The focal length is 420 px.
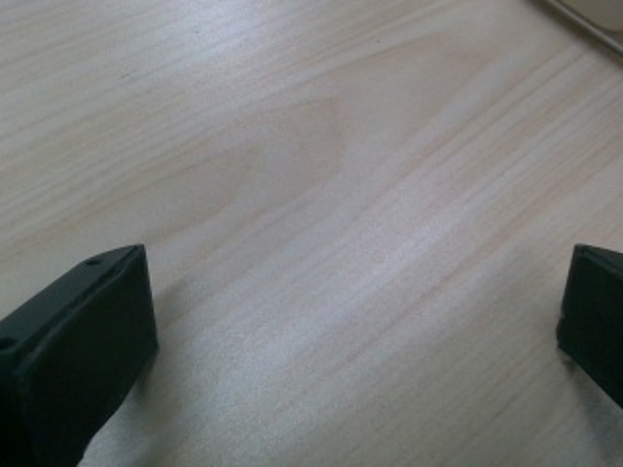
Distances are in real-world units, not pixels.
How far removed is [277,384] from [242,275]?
3.0 centimetres

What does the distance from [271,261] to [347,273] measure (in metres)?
0.021

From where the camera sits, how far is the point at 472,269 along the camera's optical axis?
4.50 inches

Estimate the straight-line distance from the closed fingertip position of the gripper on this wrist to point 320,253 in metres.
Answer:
0.008

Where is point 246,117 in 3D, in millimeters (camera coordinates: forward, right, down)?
(137, -21, -38)

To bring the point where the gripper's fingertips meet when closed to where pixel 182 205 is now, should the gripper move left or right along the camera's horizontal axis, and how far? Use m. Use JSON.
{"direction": "left", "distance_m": 0.047}

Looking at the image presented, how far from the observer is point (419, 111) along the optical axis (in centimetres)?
13.9

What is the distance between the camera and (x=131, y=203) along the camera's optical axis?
0.123 m

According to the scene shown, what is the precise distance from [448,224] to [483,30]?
8.5 cm

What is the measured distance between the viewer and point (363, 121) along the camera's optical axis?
0.137m

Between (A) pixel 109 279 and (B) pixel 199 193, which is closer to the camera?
(A) pixel 109 279

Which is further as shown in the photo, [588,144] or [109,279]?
[588,144]

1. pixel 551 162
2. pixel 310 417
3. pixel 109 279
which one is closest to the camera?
pixel 109 279

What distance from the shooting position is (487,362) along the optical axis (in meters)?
0.103

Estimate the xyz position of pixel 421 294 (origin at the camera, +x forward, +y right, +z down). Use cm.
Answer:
(11.1, 2.9, 1.6)

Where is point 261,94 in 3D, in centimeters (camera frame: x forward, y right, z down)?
(14.1, -1.7, -4.7)

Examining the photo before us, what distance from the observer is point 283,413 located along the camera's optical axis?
9.8 cm

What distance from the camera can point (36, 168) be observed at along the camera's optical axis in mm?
128

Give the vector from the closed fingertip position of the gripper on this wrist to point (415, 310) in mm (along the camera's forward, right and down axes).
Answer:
(-4, 17, 12)

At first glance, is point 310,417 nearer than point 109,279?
No

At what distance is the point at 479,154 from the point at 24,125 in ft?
0.476

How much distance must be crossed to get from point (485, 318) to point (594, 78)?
9.8 centimetres

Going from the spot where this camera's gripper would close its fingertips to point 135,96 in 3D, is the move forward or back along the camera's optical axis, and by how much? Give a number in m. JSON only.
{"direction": "forward", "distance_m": 0.027}

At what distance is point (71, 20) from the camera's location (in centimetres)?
15.6

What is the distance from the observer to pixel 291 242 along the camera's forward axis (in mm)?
118

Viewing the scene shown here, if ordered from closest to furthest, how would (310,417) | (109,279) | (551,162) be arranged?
(109,279)
(310,417)
(551,162)

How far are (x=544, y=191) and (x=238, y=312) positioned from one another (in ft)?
0.314
